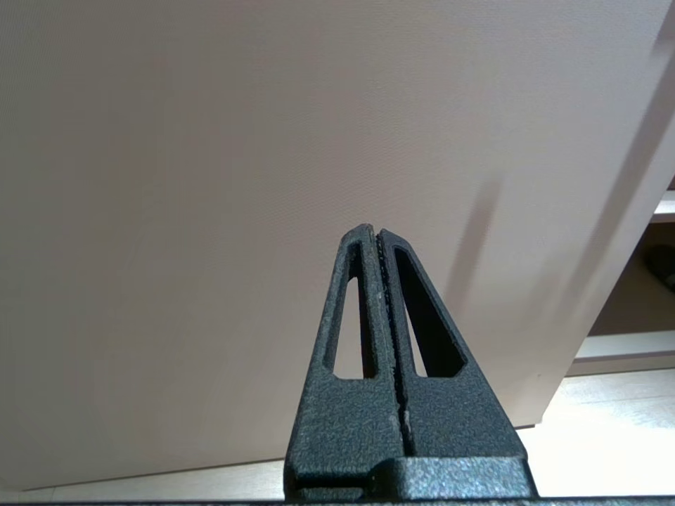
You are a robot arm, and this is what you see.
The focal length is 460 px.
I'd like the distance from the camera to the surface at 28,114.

Approximately 385 mm

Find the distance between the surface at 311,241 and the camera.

Approximately 509 mm

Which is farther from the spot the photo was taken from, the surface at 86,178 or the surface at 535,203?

The surface at 535,203

